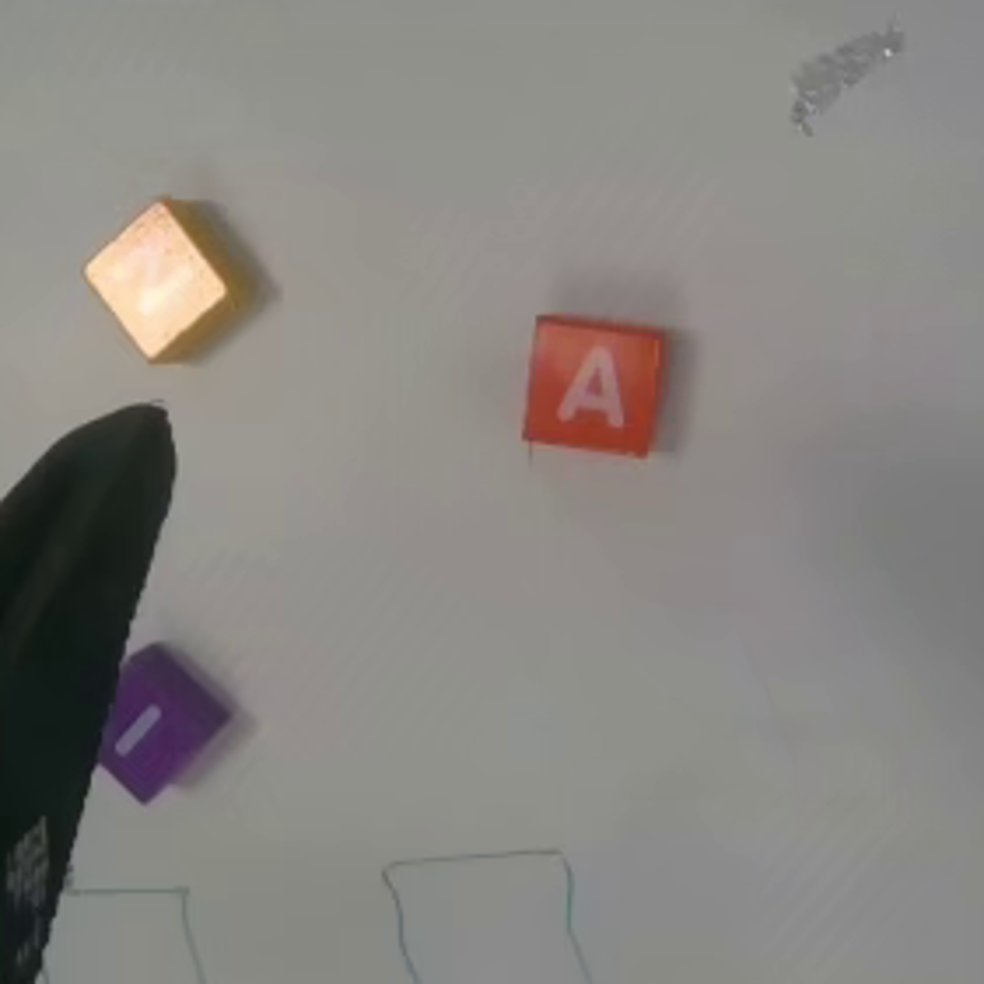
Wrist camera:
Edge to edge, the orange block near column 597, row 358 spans 31 millimeters.
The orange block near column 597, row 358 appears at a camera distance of 264 millimeters.
